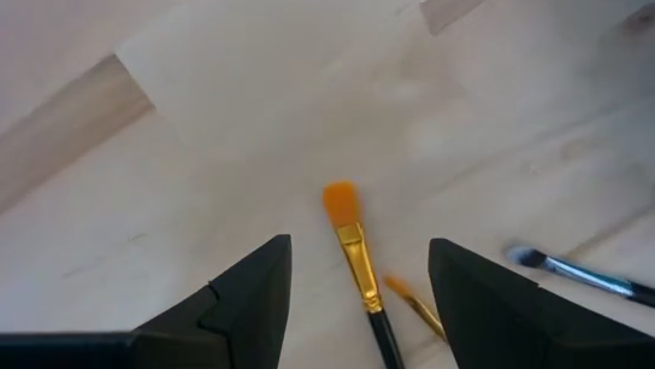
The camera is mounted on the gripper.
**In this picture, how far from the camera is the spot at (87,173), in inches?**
Roughly 5.6 inches

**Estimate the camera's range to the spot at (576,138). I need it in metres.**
Roughly 0.148 metres

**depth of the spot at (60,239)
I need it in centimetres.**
Roughly 14.9 centimetres

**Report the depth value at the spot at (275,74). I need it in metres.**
Roughly 0.137 metres

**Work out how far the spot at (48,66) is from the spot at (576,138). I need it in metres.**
Roughly 0.193 metres

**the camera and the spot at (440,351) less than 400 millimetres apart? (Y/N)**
Y

